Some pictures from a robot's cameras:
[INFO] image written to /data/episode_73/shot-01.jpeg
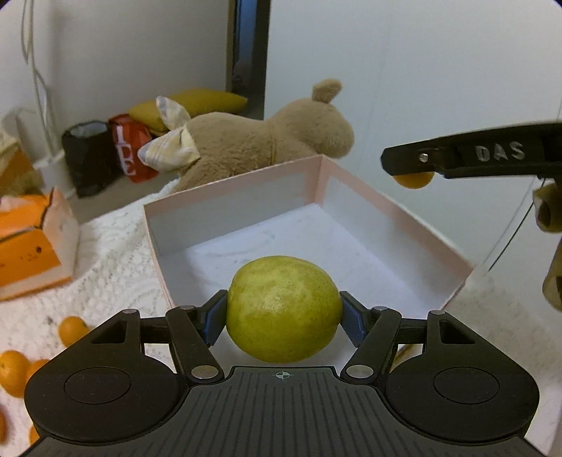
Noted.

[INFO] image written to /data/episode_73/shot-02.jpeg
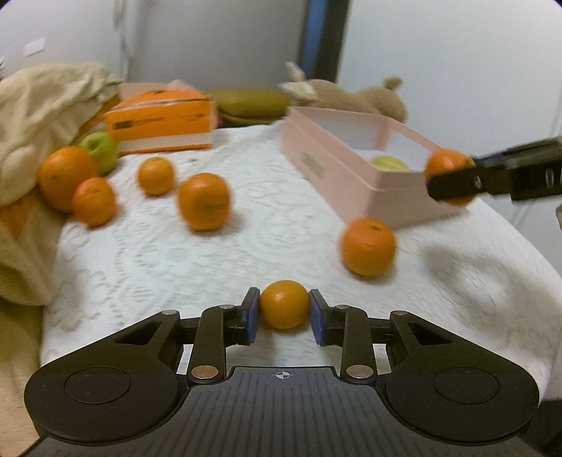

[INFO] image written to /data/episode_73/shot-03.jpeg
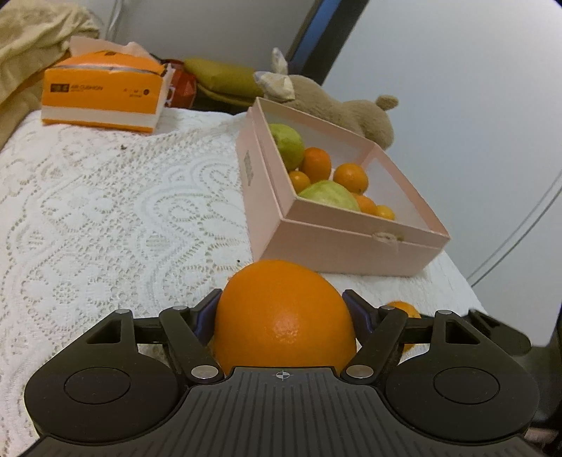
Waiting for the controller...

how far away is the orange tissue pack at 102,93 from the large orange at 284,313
28.0 cm
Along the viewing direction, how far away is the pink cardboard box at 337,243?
19.2 cm
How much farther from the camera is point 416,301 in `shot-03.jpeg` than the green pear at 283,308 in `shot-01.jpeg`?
13.9 cm
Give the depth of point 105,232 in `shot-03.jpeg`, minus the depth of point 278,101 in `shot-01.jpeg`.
-63.6 cm
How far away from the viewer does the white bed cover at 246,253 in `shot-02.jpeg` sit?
20.2 cm
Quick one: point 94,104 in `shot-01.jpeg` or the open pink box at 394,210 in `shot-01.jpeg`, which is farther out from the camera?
point 94,104 in `shot-01.jpeg`
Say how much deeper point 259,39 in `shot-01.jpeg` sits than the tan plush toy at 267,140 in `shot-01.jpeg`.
197.1 cm
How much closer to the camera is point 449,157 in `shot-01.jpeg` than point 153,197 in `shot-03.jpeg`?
11.1 cm
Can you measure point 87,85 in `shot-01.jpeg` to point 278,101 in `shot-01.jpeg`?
122.0 cm
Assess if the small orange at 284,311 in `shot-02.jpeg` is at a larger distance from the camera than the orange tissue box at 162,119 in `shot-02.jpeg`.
no
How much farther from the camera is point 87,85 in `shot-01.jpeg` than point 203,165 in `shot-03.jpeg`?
77.9 cm
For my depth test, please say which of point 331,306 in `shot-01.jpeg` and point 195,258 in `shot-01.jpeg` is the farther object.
point 195,258 in `shot-01.jpeg`
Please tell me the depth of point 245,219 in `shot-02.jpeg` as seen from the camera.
23.5 cm
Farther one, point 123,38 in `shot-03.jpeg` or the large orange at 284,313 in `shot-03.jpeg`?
point 123,38 in `shot-03.jpeg`
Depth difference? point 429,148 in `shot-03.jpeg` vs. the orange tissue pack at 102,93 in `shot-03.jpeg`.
38.1 cm
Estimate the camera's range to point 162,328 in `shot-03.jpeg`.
8.5 cm
